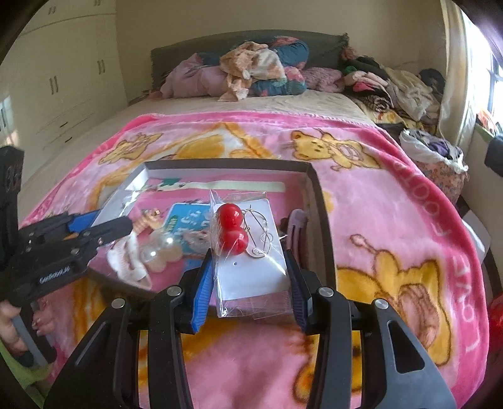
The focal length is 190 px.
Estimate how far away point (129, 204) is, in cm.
16.1
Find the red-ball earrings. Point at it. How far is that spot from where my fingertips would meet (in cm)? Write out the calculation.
Where the fingertips would meet: at (251, 260), depth: about 12.9 cm
Red-ball earrings: at (232, 227), depth: about 11.1 cm
Ahead = object depth - fingertip depth = 11.1 - 12.9 = -1.8 cm
Right of the fingertips: about -1.1 cm
Down from the fingertips: about -2.4 cm
Straight-line distance = sqrt(ahead^2 + right^2 + down^2) = sqrt((-1.8)^2 + (-1.1)^2 + (-2.4)^2) = 3.2 cm
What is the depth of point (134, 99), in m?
2.116
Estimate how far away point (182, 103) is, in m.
1.040
